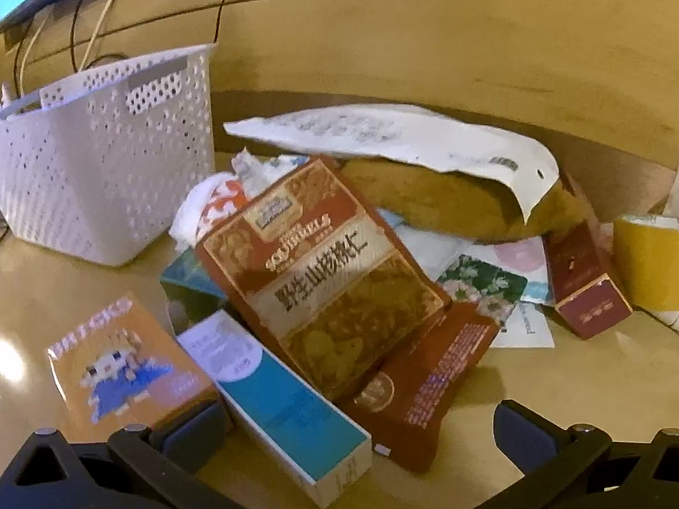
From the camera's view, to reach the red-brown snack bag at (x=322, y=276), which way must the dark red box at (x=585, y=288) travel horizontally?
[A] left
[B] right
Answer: A
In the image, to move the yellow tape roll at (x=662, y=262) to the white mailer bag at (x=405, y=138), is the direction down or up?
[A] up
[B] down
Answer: A
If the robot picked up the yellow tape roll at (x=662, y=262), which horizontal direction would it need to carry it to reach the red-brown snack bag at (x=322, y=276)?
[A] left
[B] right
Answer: A
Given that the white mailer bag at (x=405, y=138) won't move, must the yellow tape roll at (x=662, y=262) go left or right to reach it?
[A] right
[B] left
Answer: B
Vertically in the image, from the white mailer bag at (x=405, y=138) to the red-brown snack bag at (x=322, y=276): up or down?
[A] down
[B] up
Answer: A
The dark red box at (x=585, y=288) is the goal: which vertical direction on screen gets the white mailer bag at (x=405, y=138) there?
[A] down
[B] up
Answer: A
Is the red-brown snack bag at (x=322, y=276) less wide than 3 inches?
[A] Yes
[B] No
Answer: B
